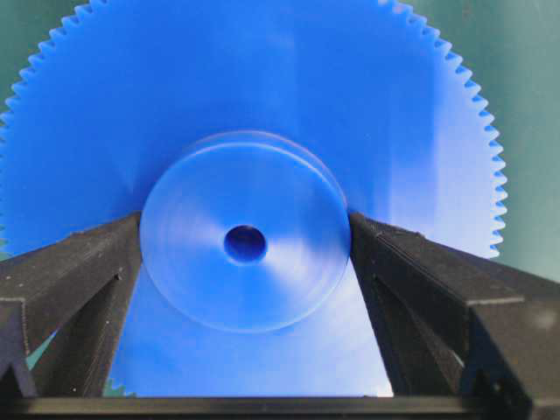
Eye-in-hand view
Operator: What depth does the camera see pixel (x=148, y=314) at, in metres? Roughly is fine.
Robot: 0.20 metres
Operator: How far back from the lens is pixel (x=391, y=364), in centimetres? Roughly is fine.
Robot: 13 centimetres
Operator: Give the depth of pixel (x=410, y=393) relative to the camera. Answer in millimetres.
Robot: 120 millimetres
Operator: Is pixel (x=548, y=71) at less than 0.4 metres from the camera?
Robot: yes
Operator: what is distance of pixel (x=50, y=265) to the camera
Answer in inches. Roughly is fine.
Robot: 4 inches
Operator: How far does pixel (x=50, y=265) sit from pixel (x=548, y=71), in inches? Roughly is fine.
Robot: 8 inches
